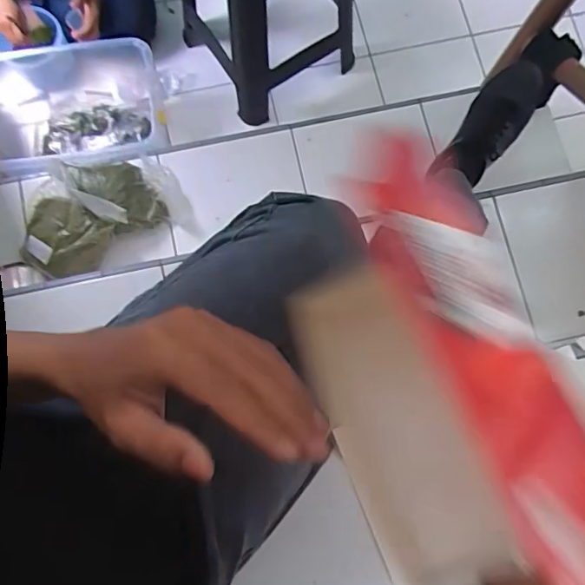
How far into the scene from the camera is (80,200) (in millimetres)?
937

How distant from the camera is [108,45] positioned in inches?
43.46

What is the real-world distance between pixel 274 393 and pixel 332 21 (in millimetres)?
1243

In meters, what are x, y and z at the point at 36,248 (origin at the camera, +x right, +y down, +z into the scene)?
(-0.482, -0.083, 0.956)

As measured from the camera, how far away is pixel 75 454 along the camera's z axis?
425 mm

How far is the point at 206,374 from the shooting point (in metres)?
0.243

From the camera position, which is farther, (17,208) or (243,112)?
(243,112)

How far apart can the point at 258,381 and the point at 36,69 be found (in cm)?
126.3

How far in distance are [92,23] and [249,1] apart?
42.5 centimetres

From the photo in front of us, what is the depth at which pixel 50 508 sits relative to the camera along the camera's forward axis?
0.405 meters

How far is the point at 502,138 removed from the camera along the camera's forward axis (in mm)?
896

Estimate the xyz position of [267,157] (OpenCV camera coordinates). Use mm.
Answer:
(-53, -290, 1090)

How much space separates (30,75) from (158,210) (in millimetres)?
546

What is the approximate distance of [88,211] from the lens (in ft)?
3.085

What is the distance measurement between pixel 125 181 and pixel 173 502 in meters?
0.730

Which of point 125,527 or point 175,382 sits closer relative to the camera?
point 175,382

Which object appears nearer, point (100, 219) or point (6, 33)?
point (100, 219)

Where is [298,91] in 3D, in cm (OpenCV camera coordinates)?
(1.5, -53.3, 134.5)

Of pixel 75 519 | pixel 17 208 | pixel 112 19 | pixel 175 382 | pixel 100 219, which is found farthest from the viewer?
pixel 112 19

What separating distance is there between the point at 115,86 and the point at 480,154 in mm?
890

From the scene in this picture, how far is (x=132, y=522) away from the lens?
0.417 metres

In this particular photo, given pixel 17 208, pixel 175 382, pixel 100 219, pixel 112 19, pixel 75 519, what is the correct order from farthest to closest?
pixel 112 19
pixel 17 208
pixel 100 219
pixel 75 519
pixel 175 382

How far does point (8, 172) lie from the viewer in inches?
41.28
